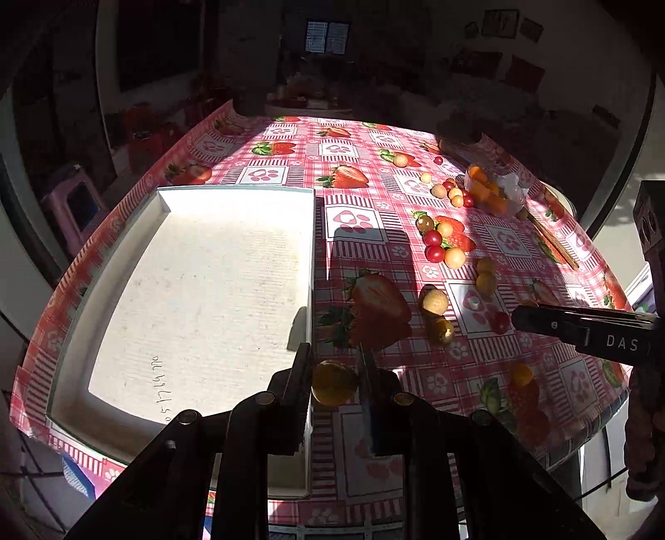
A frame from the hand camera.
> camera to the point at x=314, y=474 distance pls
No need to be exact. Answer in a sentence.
The camera sees the point at x=314, y=474 at a depth of 0.13m.
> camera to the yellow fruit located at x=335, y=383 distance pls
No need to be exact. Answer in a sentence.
The camera sees the yellow fruit located at x=335, y=383 at a depth of 0.11m.
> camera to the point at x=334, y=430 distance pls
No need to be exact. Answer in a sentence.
The camera sees the point at x=334, y=430 at a depth of 0.15m.
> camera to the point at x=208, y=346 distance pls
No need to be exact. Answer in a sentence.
The camera sees the point at x=208, y=346 at a depth of 0.17m.
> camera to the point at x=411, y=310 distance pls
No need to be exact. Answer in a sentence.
The camera sees the point at x=411, y=310 at a depth of 0.23m.
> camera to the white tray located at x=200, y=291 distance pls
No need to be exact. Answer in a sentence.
The camera sees the white tray located at x=200, y=291 at a depth of 0.21m.
